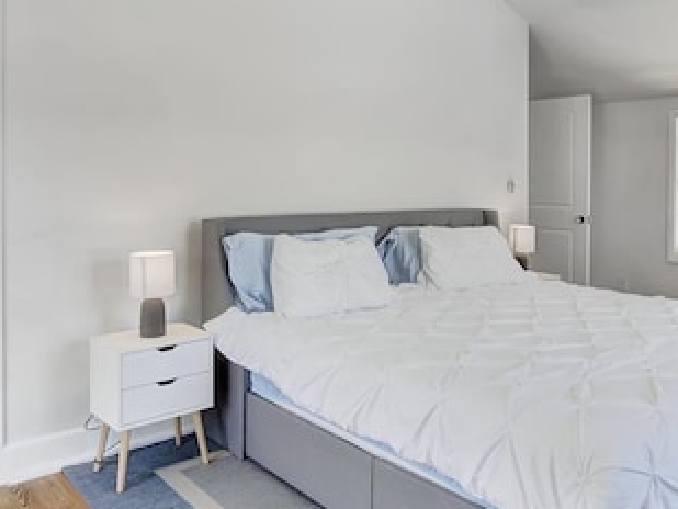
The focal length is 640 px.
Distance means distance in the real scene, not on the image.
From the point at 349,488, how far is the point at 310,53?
257 cm

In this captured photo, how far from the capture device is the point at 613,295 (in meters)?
3.63

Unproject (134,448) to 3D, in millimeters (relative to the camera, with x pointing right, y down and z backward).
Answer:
(-1023, 973, -3524)

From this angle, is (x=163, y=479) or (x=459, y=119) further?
(x=459, y=119)

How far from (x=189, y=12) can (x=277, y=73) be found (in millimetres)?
611

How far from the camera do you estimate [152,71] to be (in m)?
3.37

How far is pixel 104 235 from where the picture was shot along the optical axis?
332cm

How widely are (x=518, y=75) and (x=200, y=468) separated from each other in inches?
153

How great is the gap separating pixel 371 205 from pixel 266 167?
2.80 ft

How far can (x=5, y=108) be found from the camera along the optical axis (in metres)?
3.00

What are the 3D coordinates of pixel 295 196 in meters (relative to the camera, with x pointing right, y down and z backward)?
(-0.26, -0.37, -3.97)

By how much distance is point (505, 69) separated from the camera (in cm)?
510

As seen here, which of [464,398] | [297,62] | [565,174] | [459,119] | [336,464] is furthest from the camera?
[565,174]

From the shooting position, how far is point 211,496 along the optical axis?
2942 millimetres

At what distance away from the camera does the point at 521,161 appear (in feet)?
17.4

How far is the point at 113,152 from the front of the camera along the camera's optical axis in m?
3.30

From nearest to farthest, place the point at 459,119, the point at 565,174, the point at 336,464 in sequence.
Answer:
the point at 336,464 → the point at 459,119 → the point at 565,174

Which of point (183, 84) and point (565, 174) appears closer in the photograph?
point (183, 84)

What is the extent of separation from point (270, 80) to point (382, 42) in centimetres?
96

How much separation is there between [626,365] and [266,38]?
2.68 m

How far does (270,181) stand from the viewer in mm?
3857

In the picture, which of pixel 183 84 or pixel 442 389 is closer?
pixel 442 389

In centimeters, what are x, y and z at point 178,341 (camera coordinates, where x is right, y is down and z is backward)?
(-72, 39, -311)
